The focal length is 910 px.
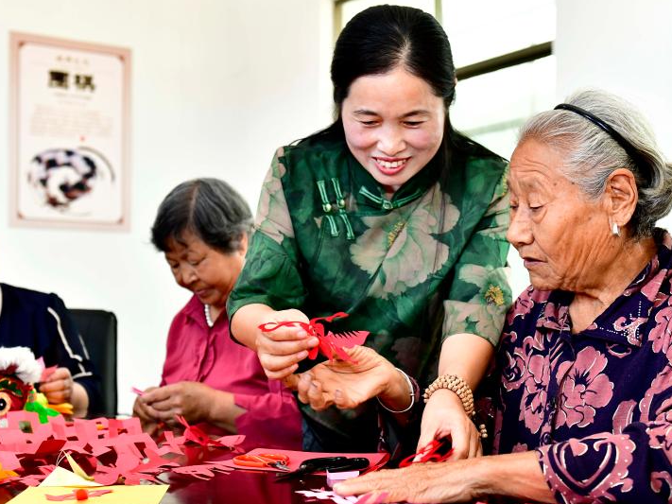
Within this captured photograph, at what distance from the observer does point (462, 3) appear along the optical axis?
4.10 meters

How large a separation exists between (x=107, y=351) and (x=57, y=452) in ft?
4.75

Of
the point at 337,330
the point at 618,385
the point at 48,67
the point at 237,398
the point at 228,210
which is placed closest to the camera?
the point at 618,385

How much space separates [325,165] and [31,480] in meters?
0.74

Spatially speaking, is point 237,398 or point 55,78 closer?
point 237,398

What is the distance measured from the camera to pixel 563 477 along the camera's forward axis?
1.11 meters

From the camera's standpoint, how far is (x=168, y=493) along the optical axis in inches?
46.1

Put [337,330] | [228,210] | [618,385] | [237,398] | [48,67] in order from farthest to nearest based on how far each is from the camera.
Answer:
1. [48,67]
2. [228,210]
3. [237,398]
4. [337,330]
5. [618,385]

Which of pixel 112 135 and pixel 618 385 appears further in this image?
pixel 112 135

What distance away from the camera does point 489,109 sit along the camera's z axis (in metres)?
4.06

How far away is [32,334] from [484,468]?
192cm

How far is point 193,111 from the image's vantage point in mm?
5016

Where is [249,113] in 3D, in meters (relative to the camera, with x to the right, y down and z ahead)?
(-0.48, -0.78, 5.12)

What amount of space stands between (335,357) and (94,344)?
1.76 metres

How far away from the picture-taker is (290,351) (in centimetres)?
134

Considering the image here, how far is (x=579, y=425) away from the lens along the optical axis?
1.36 meters

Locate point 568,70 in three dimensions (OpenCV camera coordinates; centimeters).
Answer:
(85, -66, 335)

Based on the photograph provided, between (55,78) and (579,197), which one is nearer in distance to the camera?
(579,197)

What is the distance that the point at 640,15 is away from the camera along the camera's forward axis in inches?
121

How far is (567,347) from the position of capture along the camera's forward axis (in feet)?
4.71

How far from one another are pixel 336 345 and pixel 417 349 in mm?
288

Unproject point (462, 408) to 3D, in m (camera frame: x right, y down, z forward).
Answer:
(0.19, 0.24, 1.37)

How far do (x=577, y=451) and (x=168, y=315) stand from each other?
3.96 metres
